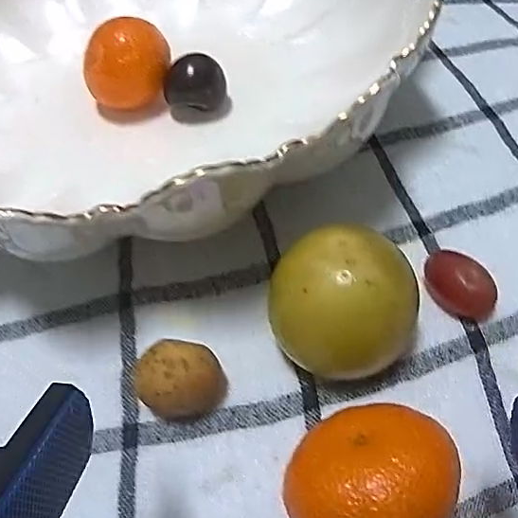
### Always grabbing the rightmost remaining item in view, which of the small brown fruit at (178,377) or the large orange at (372,484) gets picked second?
The small brown fruit

### If the robot turned its wrist camera as little as possible so that the yellow-green round fruit at (344,301) just slipped out of view, would it turn right or left?
Left

